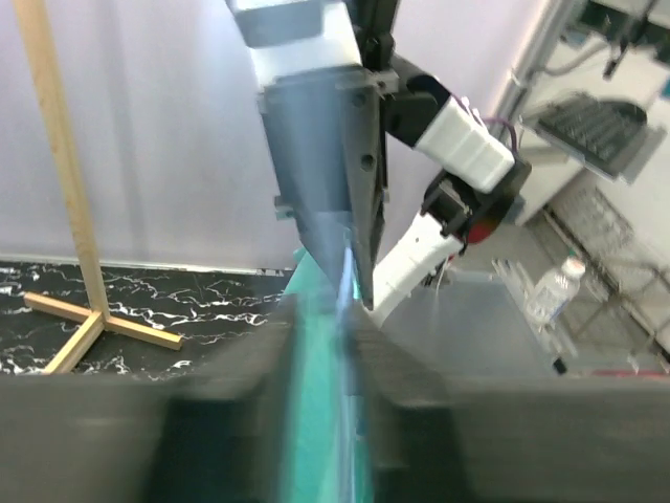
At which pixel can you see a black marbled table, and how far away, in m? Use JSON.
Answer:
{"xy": [188, 304], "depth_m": 0.760}

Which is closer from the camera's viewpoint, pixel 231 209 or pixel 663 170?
pixel 231 209

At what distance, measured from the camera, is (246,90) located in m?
0.640

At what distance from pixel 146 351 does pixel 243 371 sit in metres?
0.667

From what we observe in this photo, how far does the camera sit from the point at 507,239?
8.445 feet

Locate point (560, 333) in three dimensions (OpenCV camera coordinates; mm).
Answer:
(519, 177, 905)

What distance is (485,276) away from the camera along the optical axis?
3.273 ft

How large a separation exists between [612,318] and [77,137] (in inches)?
96.22

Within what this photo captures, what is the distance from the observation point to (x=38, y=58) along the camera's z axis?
0.408 metres

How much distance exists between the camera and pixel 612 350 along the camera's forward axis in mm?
1926

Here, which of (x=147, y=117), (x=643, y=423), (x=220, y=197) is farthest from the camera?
(x=220, y=197)

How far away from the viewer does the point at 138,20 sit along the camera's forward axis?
55.8 cm

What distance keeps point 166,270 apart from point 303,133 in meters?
0.675

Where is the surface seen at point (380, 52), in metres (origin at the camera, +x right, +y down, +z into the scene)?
(0.039, -0.148, 0.301)

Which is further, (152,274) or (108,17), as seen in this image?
(152,274)

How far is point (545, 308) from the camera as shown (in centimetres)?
87.4

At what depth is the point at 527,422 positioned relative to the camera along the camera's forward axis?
1.25 inches

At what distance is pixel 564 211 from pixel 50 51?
118.55 inches
